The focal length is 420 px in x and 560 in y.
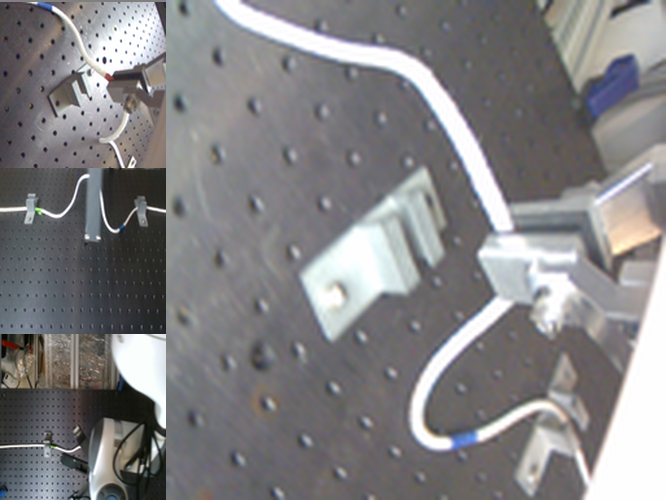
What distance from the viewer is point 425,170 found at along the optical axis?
0.801 feet

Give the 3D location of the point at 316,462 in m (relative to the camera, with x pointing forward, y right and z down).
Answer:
(0.202, -0.050, 0.082)

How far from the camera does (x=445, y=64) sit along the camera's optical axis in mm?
261

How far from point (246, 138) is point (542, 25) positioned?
0.27m

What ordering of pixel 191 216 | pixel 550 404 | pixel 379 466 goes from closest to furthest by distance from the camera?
pixel 191 216
pixel 379 466
pixel 550 404

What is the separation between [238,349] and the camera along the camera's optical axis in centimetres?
18.1

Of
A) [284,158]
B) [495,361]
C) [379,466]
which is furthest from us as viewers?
[495,361]

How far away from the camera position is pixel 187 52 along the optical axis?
16.8 cm

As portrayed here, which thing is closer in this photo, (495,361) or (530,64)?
(495,361)

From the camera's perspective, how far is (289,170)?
19.7cm

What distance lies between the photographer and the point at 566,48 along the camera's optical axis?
1.386 ft

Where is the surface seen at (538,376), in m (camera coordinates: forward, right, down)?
(0.314, 0.099, 0.073)

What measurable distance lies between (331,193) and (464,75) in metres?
0.12

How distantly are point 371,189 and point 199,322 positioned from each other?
0.342 feet

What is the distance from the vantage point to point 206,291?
17.3cm

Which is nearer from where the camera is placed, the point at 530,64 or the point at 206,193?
the point at 206,193

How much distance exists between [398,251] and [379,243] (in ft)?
0.03

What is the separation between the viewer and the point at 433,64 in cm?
25.5

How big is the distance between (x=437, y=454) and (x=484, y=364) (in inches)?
2.23

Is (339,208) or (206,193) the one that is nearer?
(206,193)

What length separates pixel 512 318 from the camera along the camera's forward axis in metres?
0.29

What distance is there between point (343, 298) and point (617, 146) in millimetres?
554

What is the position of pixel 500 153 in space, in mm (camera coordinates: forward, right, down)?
(288, 61, -53)
